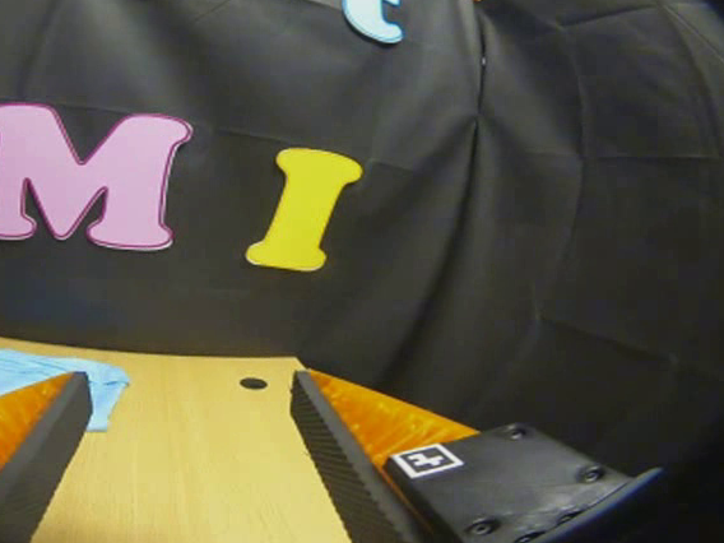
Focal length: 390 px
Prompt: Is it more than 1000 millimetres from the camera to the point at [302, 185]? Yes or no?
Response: No

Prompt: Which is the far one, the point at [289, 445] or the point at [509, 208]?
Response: The point at [509, 208]

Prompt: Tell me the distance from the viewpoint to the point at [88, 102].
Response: ~466 millimetres

